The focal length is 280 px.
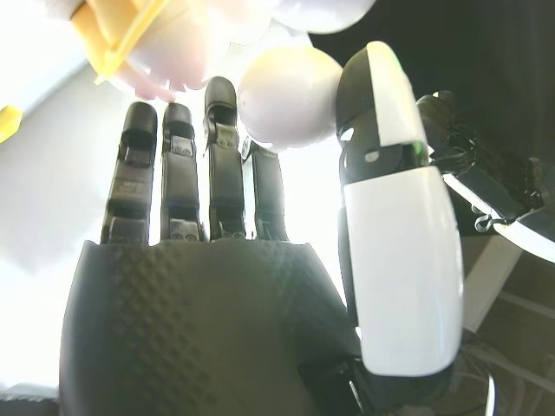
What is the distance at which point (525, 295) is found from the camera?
201.6 centimetres

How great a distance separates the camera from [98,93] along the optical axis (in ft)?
0.950

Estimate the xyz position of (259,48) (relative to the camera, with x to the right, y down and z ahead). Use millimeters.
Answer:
(-24, -221, 341)

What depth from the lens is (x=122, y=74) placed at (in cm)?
13.5

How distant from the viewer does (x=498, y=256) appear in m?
2.018

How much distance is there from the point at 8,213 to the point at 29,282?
81 mm

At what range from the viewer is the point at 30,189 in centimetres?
28.1

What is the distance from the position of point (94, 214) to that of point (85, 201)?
1.8 centimetres

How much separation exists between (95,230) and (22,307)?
0.120 meters

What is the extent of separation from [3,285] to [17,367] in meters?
0.112

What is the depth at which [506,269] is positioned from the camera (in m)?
2.026

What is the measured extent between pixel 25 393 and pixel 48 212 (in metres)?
0.239

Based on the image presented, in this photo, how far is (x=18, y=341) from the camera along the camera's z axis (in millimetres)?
305

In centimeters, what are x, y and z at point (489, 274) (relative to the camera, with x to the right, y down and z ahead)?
(159.1, 38.4, 202.0)

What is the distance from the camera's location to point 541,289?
197.9cm

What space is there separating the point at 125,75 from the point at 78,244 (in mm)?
254

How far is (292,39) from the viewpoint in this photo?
355 millimetres

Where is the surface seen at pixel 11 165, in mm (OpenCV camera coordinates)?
(-276, -60, 269)
